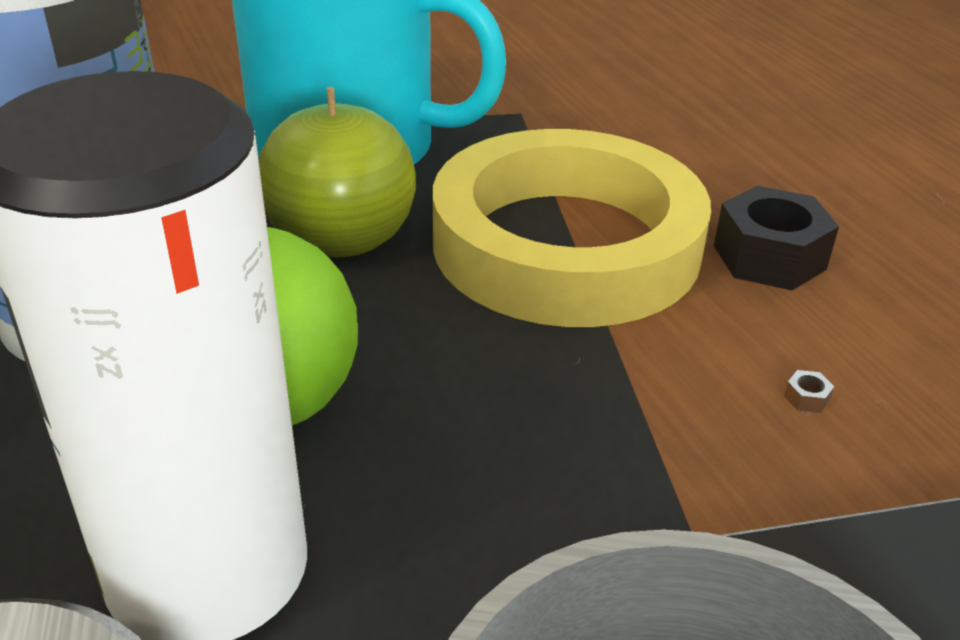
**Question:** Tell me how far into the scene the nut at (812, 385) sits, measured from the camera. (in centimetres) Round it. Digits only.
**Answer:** 33

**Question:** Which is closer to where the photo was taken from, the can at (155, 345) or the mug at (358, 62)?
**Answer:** can

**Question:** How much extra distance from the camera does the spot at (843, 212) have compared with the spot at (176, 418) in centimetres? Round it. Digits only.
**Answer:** 23

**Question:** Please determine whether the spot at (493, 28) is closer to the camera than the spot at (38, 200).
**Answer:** no

